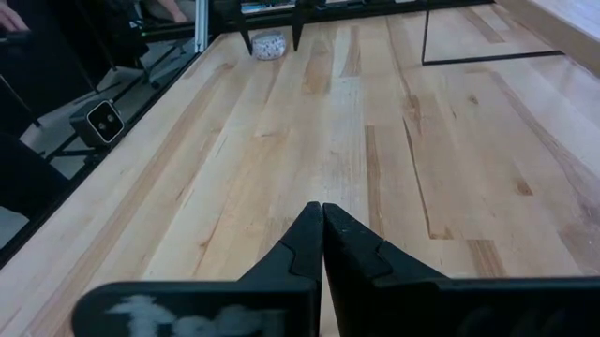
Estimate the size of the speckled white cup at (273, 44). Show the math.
Real span ≈ 5.6 cm
Edges: (253, 48), (285, 43)
Span in the image = √((285 - 253)² + (48 - 43)²) = 32 px
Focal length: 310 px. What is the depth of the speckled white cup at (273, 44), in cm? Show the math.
Distance = focal length × real span / span in the image = 310 × 5.6 / 32 = 54.2 cm
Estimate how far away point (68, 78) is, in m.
2.673
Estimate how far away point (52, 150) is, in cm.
211.8
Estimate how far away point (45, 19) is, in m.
2.476
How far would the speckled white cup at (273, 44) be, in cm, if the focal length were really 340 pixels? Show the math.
Distance = focal length × real span / span in the image = 340 × 5.6 / 32 = 59.5 cm
